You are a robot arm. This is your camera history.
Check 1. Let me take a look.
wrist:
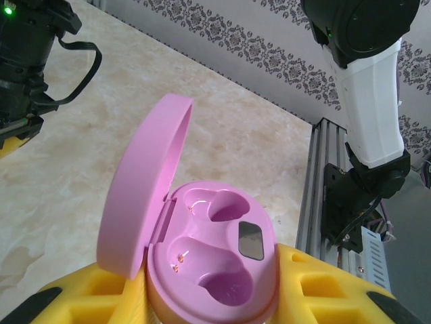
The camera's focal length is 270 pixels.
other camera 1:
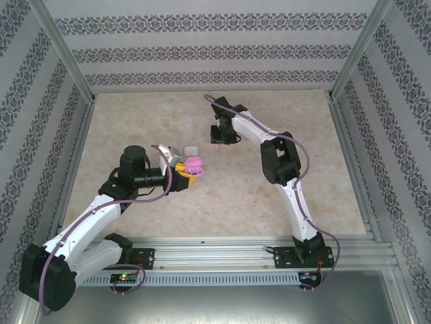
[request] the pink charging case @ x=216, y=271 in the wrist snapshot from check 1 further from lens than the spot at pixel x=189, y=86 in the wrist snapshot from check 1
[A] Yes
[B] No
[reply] [B]
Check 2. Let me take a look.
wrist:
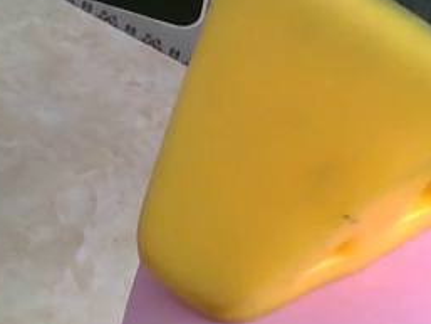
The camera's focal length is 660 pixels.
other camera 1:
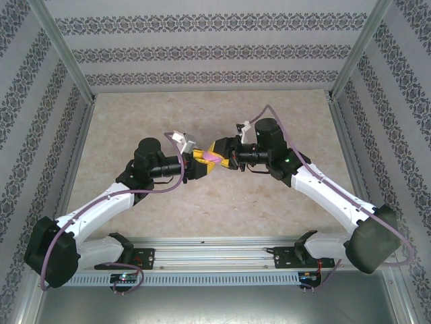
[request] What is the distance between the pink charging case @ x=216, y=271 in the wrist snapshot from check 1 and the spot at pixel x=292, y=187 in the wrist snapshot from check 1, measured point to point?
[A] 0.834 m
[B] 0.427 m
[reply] [B]
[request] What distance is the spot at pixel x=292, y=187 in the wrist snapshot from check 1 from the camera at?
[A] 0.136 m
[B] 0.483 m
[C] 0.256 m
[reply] [B]
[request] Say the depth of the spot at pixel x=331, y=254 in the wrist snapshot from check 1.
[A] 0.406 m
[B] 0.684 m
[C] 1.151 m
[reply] [A]
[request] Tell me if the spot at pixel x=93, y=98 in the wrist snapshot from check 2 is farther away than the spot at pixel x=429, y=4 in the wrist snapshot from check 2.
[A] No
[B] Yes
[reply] [B]
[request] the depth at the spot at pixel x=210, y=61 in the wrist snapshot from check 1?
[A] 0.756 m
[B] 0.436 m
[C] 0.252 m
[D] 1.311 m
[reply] [A]
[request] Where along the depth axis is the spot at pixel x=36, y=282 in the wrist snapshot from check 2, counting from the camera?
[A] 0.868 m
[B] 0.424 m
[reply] [B]
